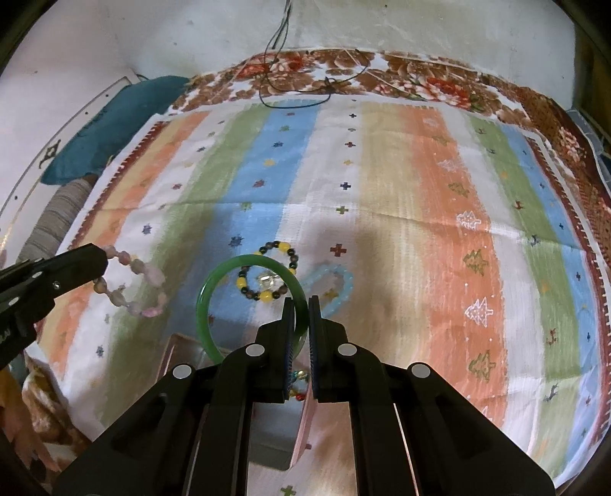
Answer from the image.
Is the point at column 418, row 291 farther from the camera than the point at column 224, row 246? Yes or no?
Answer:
No
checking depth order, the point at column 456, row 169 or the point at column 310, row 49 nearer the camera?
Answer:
The point at column 456, row 169
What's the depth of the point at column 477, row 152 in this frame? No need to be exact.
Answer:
362 millimeters
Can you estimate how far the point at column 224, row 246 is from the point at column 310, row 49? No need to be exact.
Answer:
795 millimeters
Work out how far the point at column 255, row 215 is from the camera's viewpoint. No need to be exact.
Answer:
334 millimeters
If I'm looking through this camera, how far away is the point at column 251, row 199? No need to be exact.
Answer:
354 millimeters
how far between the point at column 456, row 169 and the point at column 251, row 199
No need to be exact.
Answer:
362 millimeters
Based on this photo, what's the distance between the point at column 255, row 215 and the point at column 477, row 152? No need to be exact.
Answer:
461 millimeters
